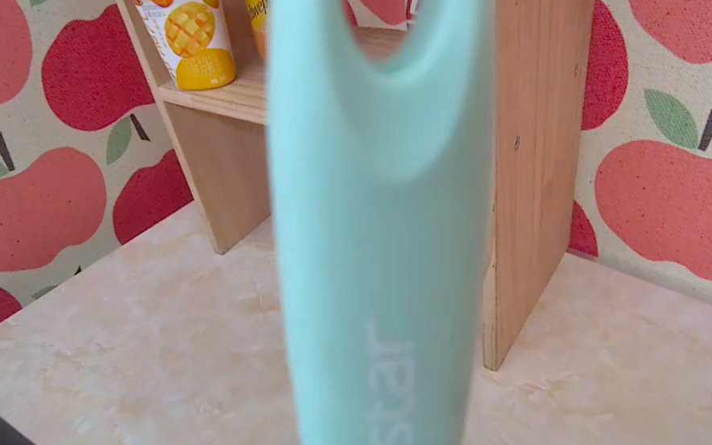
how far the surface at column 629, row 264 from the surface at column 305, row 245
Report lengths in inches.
24.7
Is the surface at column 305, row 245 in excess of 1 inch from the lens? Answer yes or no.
yes
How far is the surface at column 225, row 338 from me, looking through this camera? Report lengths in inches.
23.2
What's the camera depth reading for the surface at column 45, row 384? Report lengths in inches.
22.8
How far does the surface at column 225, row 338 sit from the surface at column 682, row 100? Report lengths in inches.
19.8
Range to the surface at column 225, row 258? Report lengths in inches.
27.8
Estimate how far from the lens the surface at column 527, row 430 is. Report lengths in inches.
17.4
